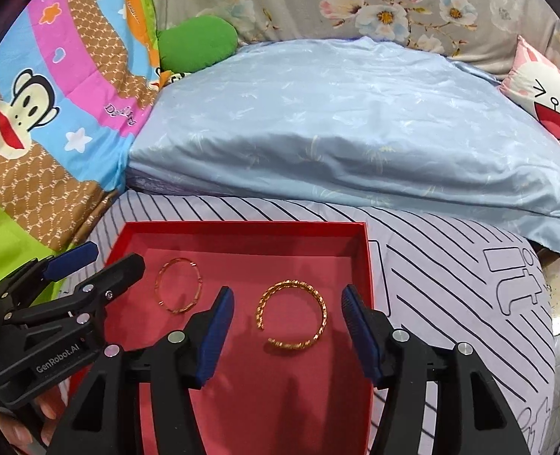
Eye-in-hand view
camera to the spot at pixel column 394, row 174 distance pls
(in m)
0.278 m
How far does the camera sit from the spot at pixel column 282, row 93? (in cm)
38.4 cm
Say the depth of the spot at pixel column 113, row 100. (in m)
0.401 m
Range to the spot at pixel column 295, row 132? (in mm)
289 mm
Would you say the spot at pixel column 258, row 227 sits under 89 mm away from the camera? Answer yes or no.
no
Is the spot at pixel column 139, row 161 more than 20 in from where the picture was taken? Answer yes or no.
no
